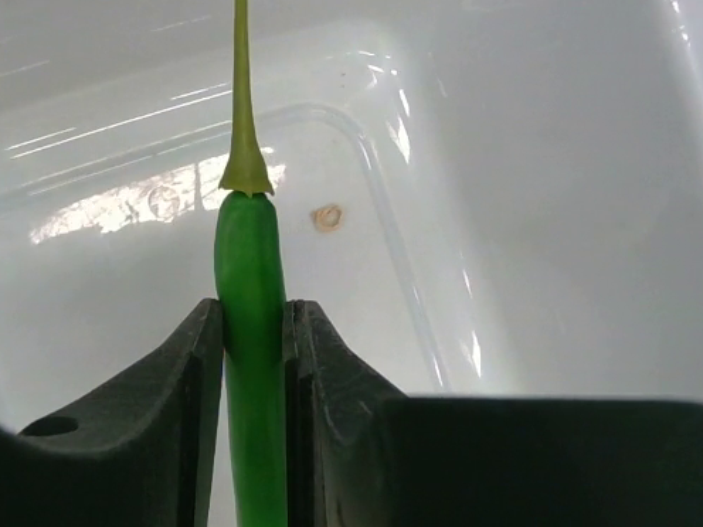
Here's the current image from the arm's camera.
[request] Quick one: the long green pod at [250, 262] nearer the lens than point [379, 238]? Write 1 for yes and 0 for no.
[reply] 1
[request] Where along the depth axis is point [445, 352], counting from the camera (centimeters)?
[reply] 31 cm
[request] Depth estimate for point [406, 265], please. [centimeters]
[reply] 30 cm
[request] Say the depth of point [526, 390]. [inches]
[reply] 12 in
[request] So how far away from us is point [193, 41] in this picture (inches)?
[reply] 10 in
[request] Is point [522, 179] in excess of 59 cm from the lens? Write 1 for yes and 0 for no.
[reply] 0
